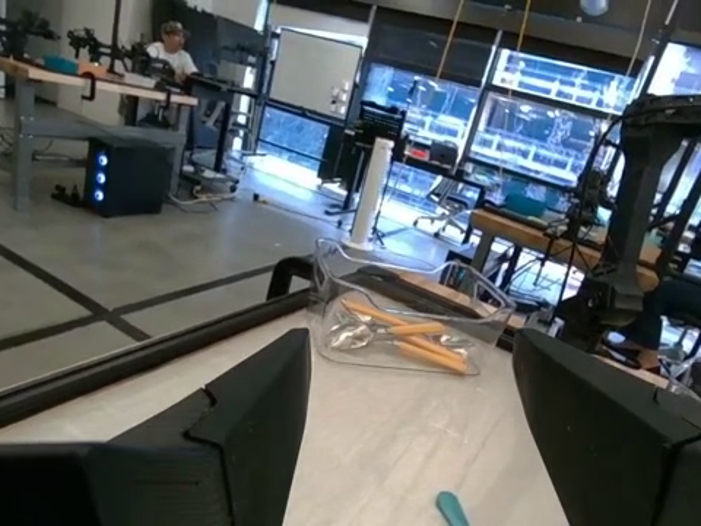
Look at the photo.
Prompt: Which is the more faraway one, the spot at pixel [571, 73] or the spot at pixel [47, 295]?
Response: the spot at pixel [571, 73]

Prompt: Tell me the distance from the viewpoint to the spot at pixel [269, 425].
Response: approx. 8 cm

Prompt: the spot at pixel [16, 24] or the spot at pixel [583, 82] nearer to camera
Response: the spot at pixel [16, 24]

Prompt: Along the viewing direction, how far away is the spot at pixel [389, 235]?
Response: approx. 390 cm

